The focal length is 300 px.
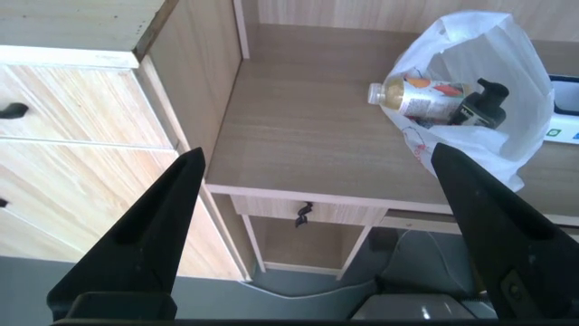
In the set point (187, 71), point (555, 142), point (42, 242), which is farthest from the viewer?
point (42, 242)

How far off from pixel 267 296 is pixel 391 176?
764 mm

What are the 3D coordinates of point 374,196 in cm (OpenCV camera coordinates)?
(14.2, 4.1, 49.4)

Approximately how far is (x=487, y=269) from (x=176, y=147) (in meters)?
0.387

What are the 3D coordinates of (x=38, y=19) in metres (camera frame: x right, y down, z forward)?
(-0.255, -0.156, 0.311)

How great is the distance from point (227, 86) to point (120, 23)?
296 millimetres

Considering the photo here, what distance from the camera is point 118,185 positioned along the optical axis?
0.508 m

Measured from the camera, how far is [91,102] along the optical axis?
34.4 centimetres

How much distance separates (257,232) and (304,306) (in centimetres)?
40.4

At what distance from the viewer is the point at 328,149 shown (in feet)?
1.792

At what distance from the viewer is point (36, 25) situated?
0.305 meters

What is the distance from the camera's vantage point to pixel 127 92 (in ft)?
1.061

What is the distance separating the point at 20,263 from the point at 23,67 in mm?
1288

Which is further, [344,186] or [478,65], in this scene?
[478,65]

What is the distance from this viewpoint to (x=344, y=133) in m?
0.567

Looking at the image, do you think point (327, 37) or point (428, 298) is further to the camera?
point (428, 298)

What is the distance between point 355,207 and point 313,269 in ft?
1.925

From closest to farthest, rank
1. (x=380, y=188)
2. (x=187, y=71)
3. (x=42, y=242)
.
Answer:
(x=187, y=71), (x=380, y=188), (x=42, y=242)

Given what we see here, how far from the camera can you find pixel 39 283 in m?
1.162

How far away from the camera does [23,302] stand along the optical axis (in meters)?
1.126

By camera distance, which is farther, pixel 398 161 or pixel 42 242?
pixel 42 242

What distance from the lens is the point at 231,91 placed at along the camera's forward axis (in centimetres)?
62.1

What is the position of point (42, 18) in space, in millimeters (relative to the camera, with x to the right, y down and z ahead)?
(-252, -158, 312)
